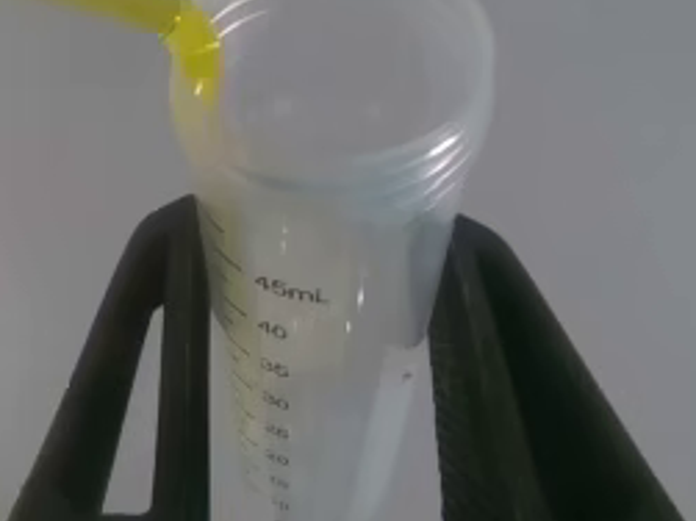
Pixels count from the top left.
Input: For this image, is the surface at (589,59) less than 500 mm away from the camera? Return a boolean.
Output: true
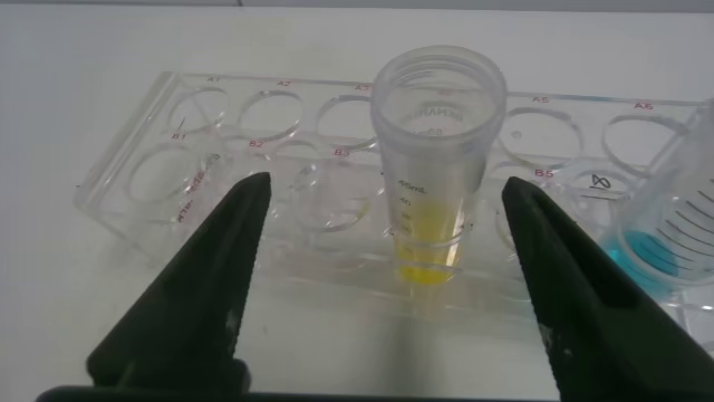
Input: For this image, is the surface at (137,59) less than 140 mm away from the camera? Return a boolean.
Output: false
